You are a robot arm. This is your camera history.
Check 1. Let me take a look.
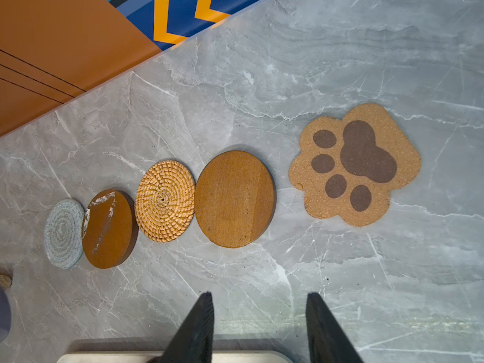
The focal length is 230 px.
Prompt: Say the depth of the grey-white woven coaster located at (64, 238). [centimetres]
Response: 41.4 centimeters

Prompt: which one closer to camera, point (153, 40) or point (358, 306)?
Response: point (358, 306)

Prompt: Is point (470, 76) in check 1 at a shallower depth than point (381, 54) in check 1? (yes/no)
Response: yes

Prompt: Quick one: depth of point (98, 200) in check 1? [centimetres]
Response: 38.1 centimeters

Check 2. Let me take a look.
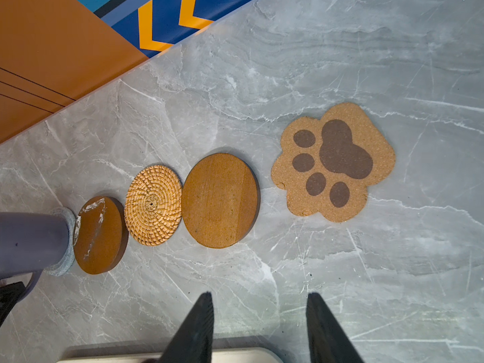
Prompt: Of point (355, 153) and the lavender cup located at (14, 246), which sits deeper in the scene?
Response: the lavender cup located at (14, 246)

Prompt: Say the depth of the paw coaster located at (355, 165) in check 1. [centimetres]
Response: 22.4 centimeters

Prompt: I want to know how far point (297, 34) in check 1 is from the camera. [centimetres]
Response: 28.0 centimeters

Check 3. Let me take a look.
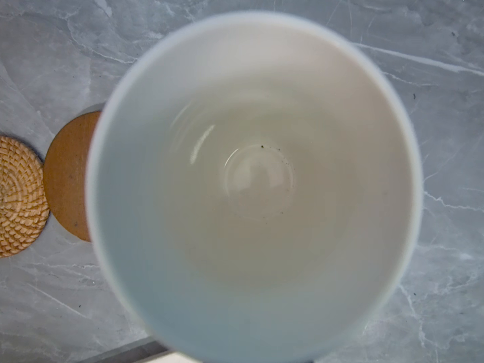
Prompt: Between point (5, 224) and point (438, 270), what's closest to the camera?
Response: point (438, 270)

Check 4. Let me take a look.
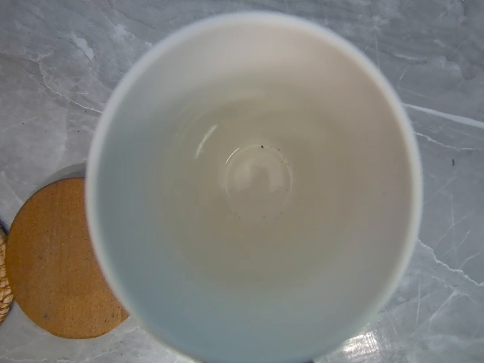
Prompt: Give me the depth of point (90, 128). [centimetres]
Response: 19.1 centimeters

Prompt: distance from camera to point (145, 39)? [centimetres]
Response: 18.6 centimeters

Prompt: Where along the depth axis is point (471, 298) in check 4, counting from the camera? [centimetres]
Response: 15.5 centimeters

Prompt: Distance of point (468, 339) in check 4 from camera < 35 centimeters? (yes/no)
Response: yes

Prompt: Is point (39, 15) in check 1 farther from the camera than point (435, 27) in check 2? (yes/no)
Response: yes

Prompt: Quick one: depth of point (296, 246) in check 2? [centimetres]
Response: 24.6 centimeters

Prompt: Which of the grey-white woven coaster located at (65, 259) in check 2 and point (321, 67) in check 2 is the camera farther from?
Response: the grey-white woven coaster located at (65, 259) in check 2

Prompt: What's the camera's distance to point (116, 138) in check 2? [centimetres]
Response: 40.2 centimeters

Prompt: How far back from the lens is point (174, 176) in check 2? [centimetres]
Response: 32.9 centimeters

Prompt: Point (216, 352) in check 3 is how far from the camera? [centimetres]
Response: 5.8 centimeters

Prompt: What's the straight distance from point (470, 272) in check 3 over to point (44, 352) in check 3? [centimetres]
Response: 40.0 centimeters

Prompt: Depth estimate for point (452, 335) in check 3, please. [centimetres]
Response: 18.4 centimeters

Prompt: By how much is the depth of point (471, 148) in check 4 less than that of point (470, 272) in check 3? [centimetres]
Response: 2.7 centimeters

